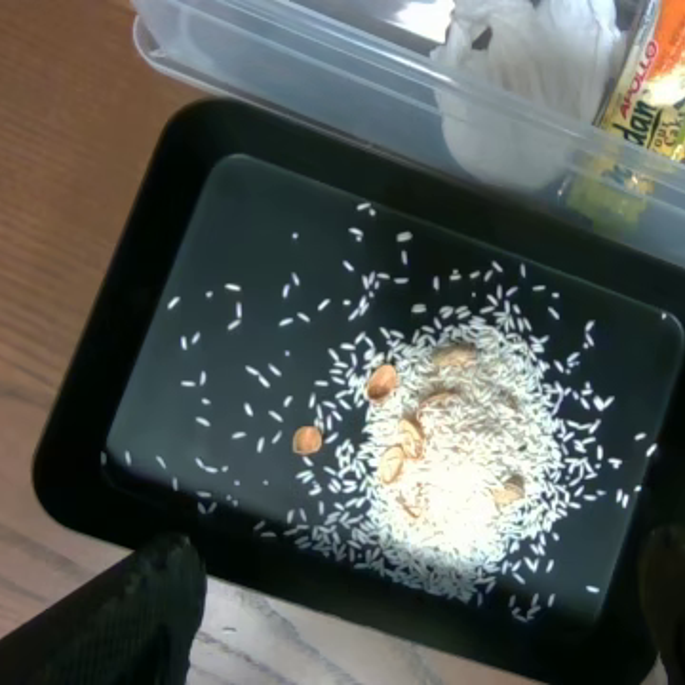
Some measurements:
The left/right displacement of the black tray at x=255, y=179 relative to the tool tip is eight centimetres to the left.
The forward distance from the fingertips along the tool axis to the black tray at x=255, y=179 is twenty-three centimetres.
